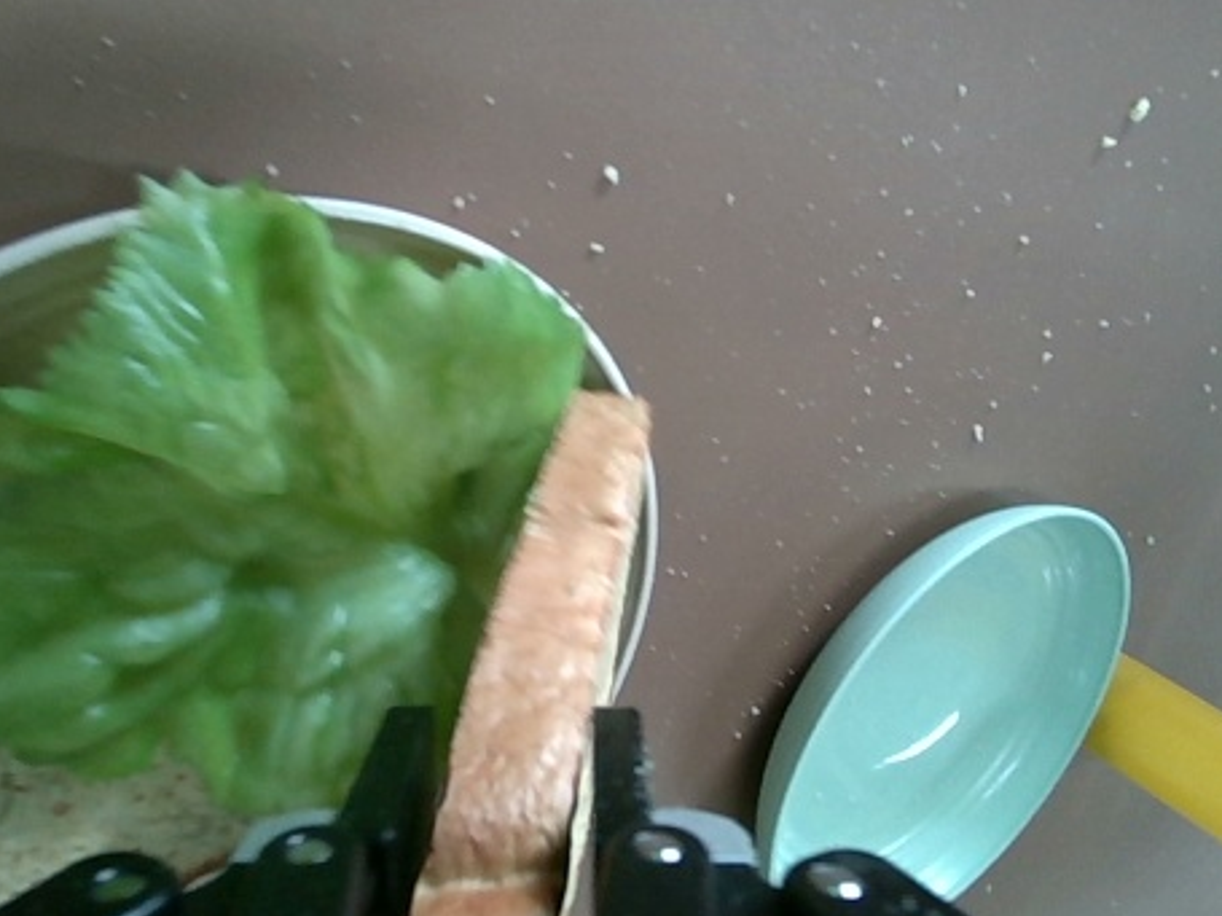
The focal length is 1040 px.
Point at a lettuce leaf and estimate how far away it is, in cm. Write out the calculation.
Location: (221, 543)
Endpoints: (154, 758), (322, 217)
Size in pixels = √((322 - 154)² + (758 - 217)²) = 566 px
Real size ≈ 9.5 cm
Depth = focal length · real size / size in pixels = 1040 · 9.5 / 566 = 17.5 cm
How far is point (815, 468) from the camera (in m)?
0.333
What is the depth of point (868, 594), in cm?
37.6
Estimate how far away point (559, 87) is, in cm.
23.3
